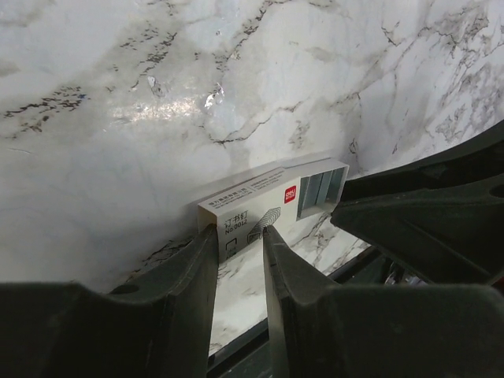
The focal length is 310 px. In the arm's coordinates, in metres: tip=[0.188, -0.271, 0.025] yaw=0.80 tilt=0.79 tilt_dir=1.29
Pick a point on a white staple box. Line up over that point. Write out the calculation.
White staple box: at (256, 204)
Where the gripper would land: (240, 231)
Offset right in the image ≈ 0.007 m
Offset up in the image ≈ 0.014 m
Image right, in the arm's axes = (cos(yaw), sin(yaw)) = (cos(0.80), sin(0.80)) = (0.697, 0.717)
Image up, in the arm's axes = (-sin(yaw), cos(yaw)) = (-0.717, 0.697)
Move = offset right · image right + offset up · image up = 0.007 · (0.697, 0.717) + 0.014 · (-0.717, 0.697) = (-0.005, 0.015) m
Target = tip + move = (0.188, -0.271) + (-0.005, 0.015) = (0.183, -0.256) m
Length of the move = √((-0.005)² + 0.015²) = 0.016 m
Already lined up (within 0.02 m)? 0.016 < 0.02, so yes
